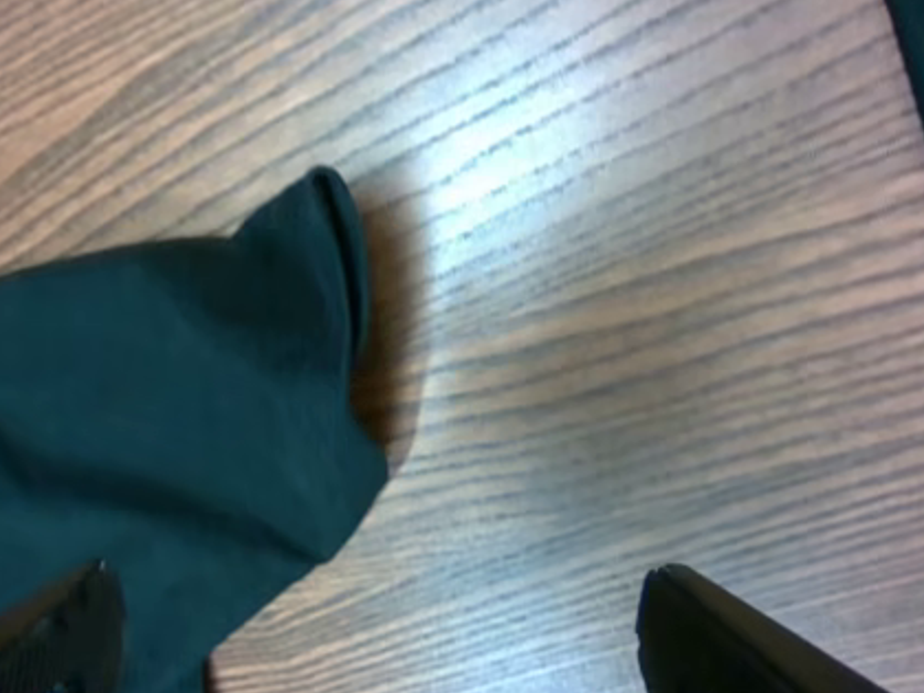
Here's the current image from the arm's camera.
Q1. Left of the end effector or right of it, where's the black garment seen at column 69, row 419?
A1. left

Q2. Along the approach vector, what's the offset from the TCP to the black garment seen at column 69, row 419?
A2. about 0.154 meters

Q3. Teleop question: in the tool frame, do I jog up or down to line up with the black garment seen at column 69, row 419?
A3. down

